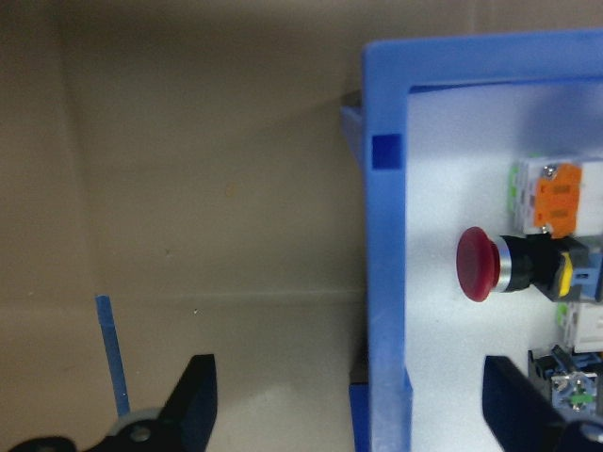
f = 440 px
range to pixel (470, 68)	11.7 cm
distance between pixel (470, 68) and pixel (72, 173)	24.3 cm
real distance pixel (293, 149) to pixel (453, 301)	13.2 cm
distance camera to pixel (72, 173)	27.0 cm
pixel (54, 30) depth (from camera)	24.7 cm
